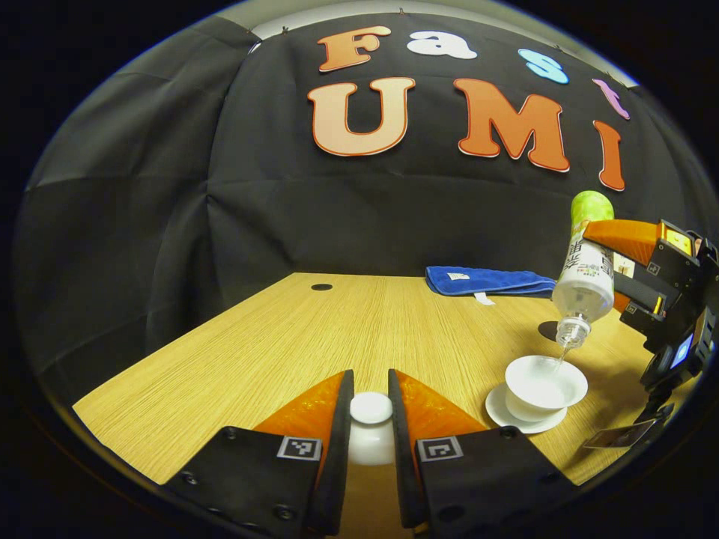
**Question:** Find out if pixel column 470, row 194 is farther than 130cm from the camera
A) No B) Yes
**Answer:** A)

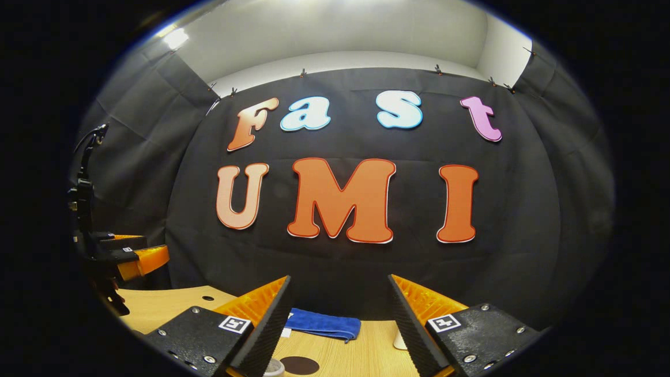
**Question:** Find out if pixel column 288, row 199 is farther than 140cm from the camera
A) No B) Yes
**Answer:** A)

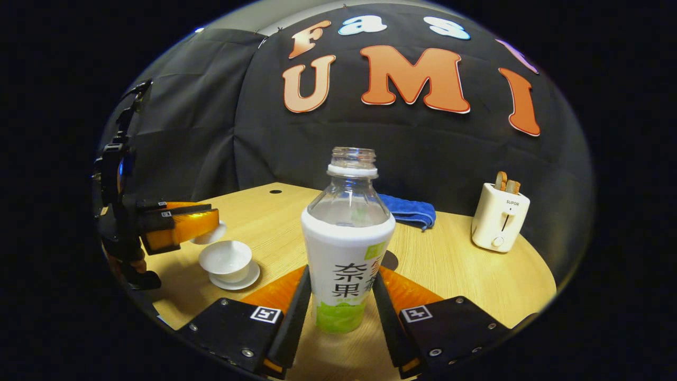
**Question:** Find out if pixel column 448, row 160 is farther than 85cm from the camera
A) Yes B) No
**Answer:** B)

